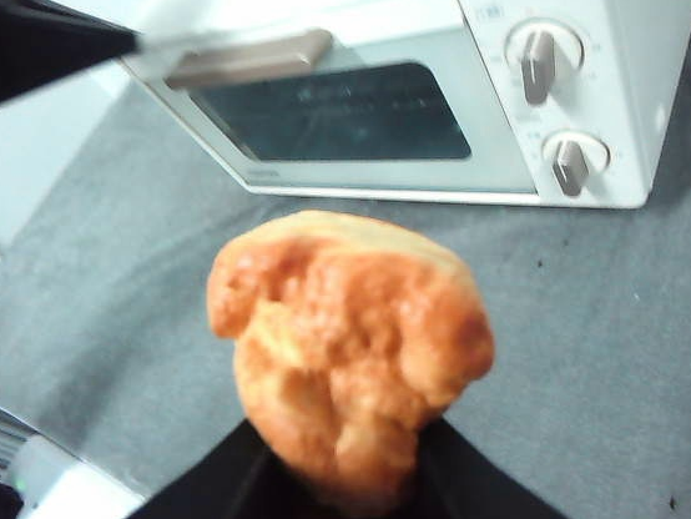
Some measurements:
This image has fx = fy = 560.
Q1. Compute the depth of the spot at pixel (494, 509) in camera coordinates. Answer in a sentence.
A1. Measured from the camera, the spot at pixel (494, 509) is 7.3 centimetres away.

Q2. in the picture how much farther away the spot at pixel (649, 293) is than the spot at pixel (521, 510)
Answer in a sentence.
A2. From the viewpoint, the spot at pixel (649, 293) is farther than the spot at pixel (521, 510) by approximately 26.8 centimetres.

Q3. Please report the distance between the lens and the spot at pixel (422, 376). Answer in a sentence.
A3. The depth of the spot at pixel (422, 376) is 8.4 centimetres.

